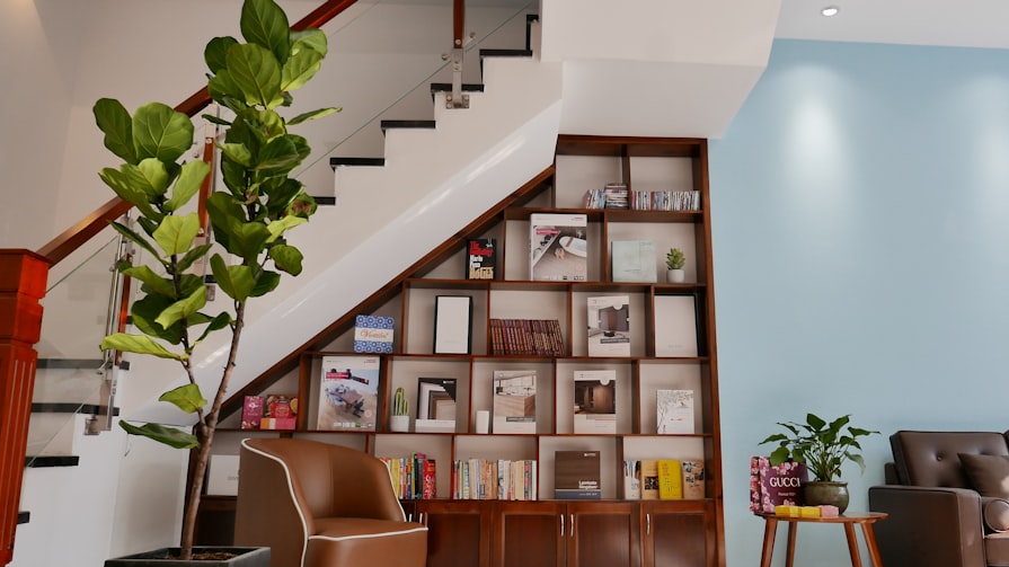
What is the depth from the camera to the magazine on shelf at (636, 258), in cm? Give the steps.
Edges: (611, 261), (657, 261)
True size parallel to the image plane ≈ 30.2 cm
Apparent size = 657 − 611 = 46 px
Focal length ≈ 730 px
Depth = focal length × true size ÷ apparent size = 730 × 30.2 ÷ 46 = 479.3 cm
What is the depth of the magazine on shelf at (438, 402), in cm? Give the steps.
Edges: (434, 377), (434, 432)
True size parallel to the image plane ≈ 34.7 cm
Apparent size = 432 − 377 = 55 px
Depth = focal length × true size ÷ apparent size = 730 × 34.7 ÷ 55 = 460.6 cm
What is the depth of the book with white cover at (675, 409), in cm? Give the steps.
Edges: (675, 389), (675, 434)
True size parallel to the image plane ≈ 28.6 cm
Apparent size = 434 − 389 = 45 px
Depth = focal length × true size ÷ apparent size = 730 × 28.6 ÷ 45 = 464.0 cm
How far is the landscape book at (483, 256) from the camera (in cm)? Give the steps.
Edges: (481, 238), (481, 279)
True size parallel to the image plane ≈ 27.1 cm
Apparent size = 279 − 238 = 41 px
Depth = focal length × true size ÷ apparent size = 730 × 27.1 ÷ 41 = 482.5 cm
